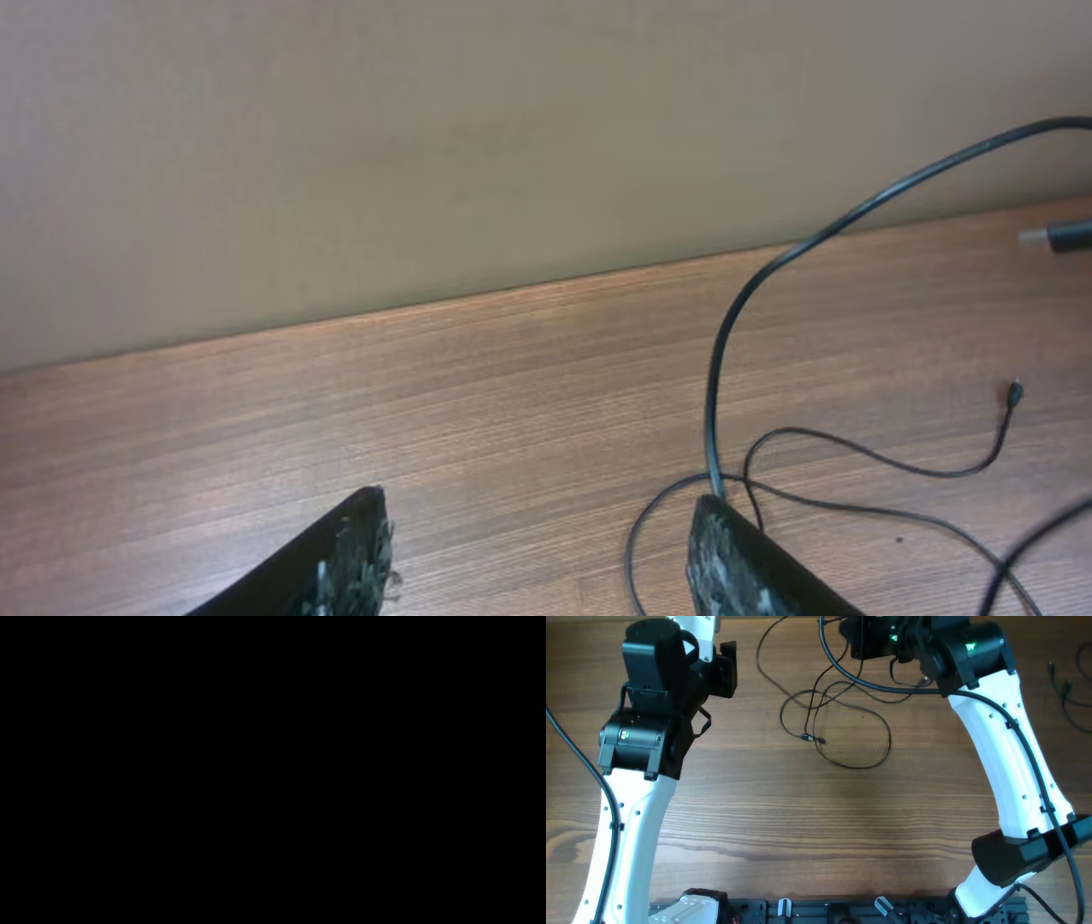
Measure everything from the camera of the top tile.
Query: Checking: how far is the spot at pixel x=40, y=373 from my camera right now, in cm? A rough figure will do.
Result: Roughly 57 centimetres from the viewpoint.
Query: Measure the spot at pixel x=86, y=81 to the beige wall located at x=512, y=131, straight line. Measure in cm. A rough figure will do.
Result: Looks like 29 centimetres.
Query: I'm wondering how far the spot at pixel x=942, y=63 is from the spot at pixel x=40, y=373. Measure in cm. A rough figure will do.
Result: 88 centimetres
Query: Which is farther out, the beige wall located at x=512, y=131 or the spot at pixel x=740, y=191?
Result: The spot at pixel x=740, y=191 is further.
Query: How far into the scene is the spot at pixel x=86, y=81, counting from the camera, in cm? A rough figure will do.
Result: It's roughly 38 centimetres from the lens.
Query: depth from camera for the spot at pixel x=970, y=351
Measure in cm. A rough figure will do.
Result: Around 53 centimetres.
